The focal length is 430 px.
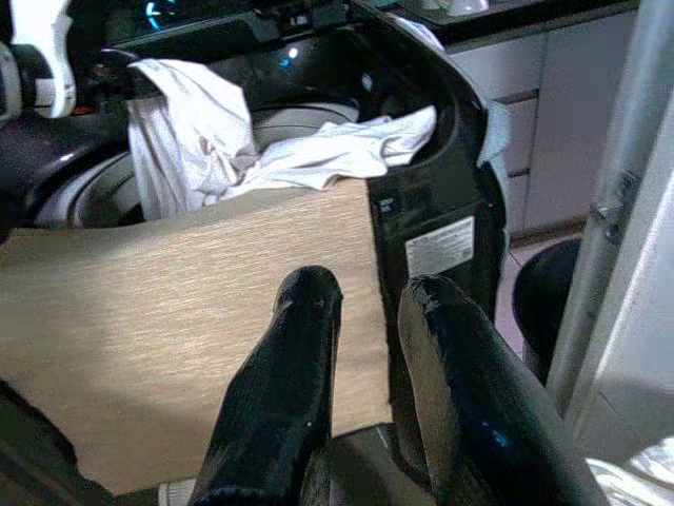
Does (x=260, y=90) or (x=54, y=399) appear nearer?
(x=54, y=399)

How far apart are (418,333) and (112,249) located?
0.30 metres

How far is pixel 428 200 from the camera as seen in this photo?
340mm

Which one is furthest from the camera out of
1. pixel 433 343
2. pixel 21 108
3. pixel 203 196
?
pixel 203 196

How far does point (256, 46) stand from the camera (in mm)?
590

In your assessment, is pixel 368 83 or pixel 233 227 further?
pixel 368 83

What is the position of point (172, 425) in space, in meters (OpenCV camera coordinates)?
(-0.155, 0.166, 0.398)

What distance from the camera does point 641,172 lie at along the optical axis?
28.0cm

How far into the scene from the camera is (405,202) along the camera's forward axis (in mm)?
336

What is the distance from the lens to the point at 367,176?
0.32m

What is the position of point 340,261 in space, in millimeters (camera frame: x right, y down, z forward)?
(3, 11, 345)

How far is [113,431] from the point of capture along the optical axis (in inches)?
15.62

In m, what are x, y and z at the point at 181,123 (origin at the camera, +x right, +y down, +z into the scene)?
(-0.153, -0.123, 0.417)

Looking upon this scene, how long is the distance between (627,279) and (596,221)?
0.05 m

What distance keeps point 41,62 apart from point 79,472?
0.38 m

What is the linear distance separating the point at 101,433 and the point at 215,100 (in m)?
0.34

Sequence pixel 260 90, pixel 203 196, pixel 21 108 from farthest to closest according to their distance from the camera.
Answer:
pixel 260 90
pixel 203 196
pixel 21 108

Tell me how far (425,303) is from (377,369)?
343mm

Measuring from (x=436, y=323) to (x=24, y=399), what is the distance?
0.43 meters

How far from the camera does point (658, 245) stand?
0.28m

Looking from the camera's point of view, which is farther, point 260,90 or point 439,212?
point 260,90

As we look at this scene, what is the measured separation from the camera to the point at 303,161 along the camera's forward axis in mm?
372

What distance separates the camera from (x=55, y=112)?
13.20 inches
